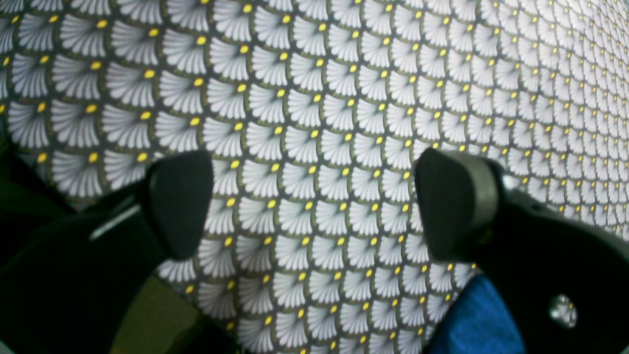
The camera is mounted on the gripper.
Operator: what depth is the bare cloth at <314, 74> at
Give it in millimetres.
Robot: about 207 mm
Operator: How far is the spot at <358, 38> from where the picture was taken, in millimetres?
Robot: about 216 mm
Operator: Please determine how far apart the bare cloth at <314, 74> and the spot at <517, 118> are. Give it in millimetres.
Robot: about 213 mm
